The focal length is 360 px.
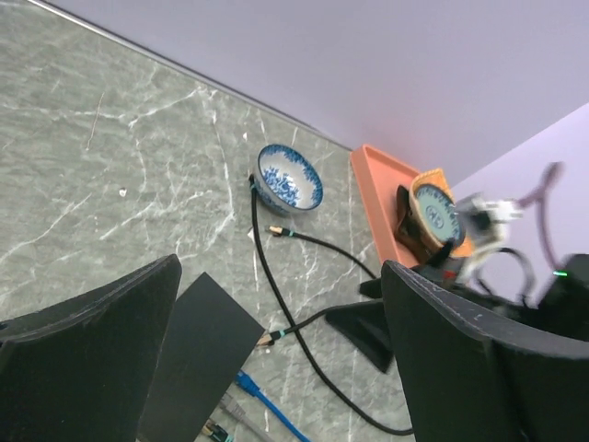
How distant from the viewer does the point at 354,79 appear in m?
0.679

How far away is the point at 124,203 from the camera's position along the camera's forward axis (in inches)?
16.54

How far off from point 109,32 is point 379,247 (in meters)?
0.577

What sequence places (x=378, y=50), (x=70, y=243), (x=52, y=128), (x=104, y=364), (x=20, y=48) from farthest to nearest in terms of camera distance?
(x=378, y=50)
(x=20, y=48)
(x=52, y=128)
(x=70, y=243)
(x=104, y=364)

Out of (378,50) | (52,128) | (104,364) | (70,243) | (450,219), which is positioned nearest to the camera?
(104,364)

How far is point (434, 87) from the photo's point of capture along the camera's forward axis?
2.325ft

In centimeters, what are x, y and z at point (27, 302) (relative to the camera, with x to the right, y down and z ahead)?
(-23.6, 7.0, 31.6)

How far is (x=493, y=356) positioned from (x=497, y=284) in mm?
906

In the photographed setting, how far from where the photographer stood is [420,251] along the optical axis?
700mm

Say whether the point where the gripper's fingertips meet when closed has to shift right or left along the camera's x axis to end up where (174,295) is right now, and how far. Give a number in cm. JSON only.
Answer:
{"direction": "left", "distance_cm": 4.2}

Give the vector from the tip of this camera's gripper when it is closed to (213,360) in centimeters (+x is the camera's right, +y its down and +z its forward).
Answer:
(-7.5, 12.2, 21.6)

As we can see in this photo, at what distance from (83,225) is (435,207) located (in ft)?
2.190

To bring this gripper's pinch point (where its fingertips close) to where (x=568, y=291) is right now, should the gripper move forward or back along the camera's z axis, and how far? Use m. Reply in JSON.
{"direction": "forward", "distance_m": 0.100}

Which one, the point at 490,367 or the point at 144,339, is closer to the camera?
the point at 490,367

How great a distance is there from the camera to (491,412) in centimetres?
6.7

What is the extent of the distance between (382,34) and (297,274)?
0.427m

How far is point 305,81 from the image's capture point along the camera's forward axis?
2.211 ft

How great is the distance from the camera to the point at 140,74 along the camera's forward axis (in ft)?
1.772

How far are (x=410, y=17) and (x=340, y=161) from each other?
11.41 inches

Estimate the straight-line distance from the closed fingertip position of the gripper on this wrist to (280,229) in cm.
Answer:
38.9

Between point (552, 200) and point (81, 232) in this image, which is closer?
point (81, 232)

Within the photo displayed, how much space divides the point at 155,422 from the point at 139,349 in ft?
0.811

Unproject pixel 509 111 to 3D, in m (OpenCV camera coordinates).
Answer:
(0.472, -0.243, 0.779)

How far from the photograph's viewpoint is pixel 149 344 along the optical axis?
0.120 m

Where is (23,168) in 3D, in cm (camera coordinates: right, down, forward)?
(-28.1, -5.8, 37.1)

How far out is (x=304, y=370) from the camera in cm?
45.4

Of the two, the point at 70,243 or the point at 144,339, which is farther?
the point at 70,243
